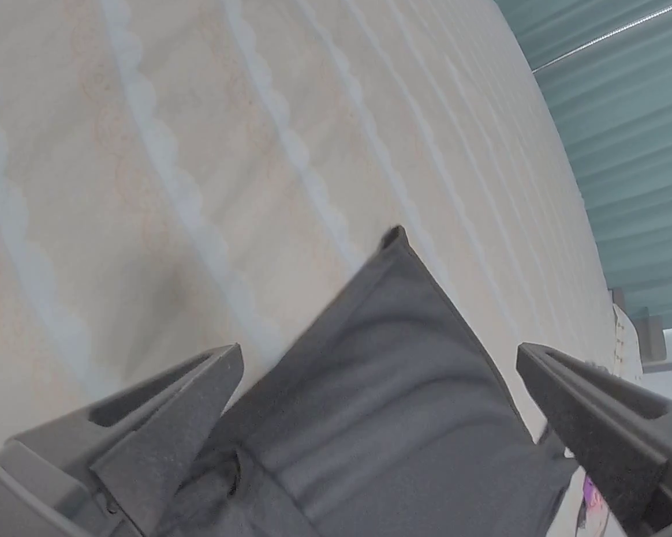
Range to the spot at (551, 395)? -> 7.0 cm
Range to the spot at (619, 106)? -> 85.4 cm
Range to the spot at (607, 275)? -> 132.2 cm
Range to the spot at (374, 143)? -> 22.7 cm
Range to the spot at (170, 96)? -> 13.5 cm
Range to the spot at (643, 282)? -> 118.4 cm
